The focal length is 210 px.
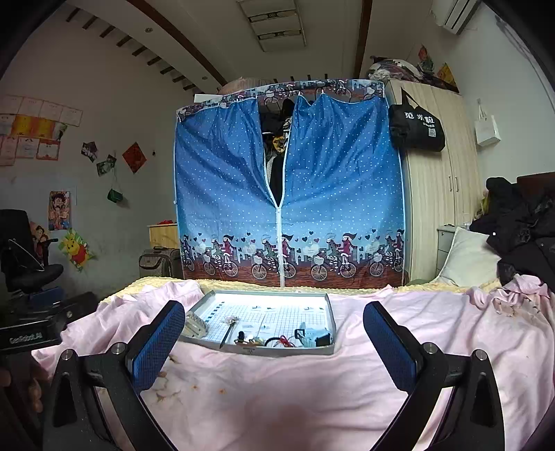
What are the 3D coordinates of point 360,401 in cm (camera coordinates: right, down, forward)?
(12.4, 22.8, 22.3)

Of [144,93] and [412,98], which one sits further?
[144,93]

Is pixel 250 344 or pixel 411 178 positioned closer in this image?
pixel 250 344

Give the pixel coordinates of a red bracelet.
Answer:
[285,342]

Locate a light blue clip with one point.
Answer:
[309, 337]

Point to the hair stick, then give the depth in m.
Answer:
[227,331], 0.444 m

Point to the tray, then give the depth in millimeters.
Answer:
(331,324), 447 millimeters

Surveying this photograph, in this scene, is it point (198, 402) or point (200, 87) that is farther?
point (200, 87)

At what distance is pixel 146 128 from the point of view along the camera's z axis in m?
2.277

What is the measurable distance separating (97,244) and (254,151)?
6.199 ft

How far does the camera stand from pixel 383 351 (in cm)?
7.9

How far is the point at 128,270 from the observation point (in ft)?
6.933

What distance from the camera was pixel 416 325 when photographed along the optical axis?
378 millimetres

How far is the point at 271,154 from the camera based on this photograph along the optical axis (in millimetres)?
1290

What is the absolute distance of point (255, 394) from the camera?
258mm

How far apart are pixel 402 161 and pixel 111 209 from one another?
2755mm

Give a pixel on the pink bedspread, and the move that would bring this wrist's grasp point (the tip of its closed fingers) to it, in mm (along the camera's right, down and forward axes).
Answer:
(445, 318), offset (407, 145, 232)

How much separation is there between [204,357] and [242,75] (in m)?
4.174

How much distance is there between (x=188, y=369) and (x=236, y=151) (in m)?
1.238

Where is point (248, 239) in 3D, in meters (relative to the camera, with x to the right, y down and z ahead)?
(-0.159, -0.012, 1.305)

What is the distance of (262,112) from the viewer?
1267mm

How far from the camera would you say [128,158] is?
6.752ft
